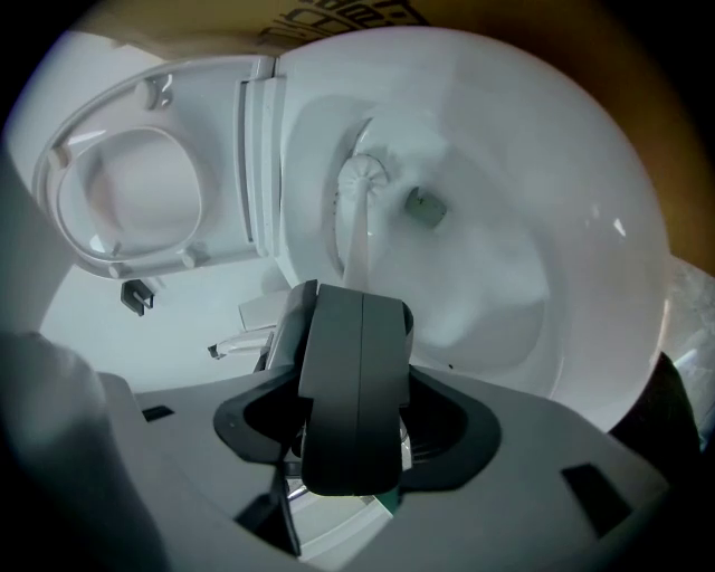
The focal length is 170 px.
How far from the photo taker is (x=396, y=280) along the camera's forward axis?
34.7cm

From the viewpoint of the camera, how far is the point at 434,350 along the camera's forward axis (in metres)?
0.260

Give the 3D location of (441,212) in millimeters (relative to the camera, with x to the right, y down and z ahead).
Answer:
(193, -165, 346)

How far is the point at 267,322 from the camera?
0.952 meters

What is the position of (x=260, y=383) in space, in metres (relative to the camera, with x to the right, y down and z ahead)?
(-0.046, 0.047, 0.068)

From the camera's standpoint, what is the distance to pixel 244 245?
36.1cm

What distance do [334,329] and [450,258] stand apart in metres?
0.305

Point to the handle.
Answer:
(358, 240)

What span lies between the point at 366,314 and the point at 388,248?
296 millimetres

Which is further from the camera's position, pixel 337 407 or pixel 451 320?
pixel 451 320

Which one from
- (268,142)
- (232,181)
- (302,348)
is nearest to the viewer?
(302,348)

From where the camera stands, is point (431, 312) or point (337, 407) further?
point (431, 312)

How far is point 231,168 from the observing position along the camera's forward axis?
0.730 feet

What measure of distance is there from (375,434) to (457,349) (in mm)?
241

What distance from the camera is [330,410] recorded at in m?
0.072

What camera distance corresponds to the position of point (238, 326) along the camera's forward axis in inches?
35.39

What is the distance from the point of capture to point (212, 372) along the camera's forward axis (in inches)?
68.74

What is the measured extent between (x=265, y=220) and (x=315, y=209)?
0.105m
